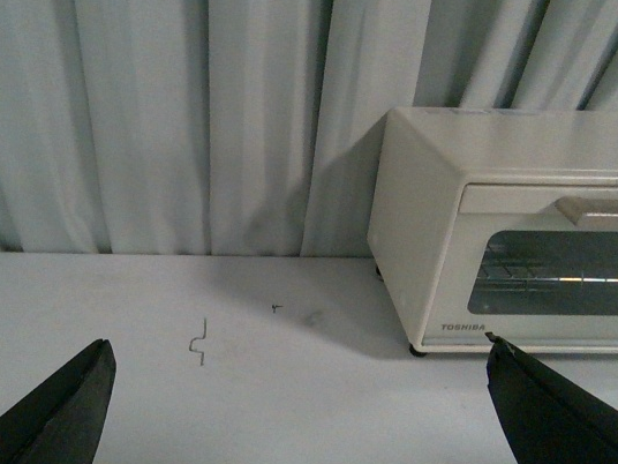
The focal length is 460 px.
How far left or right of the fingertips is the oven?
Right: 18.0 cm.
The oven — how far ahead of the fingertips along the approach axis?
About 23.9 cm.
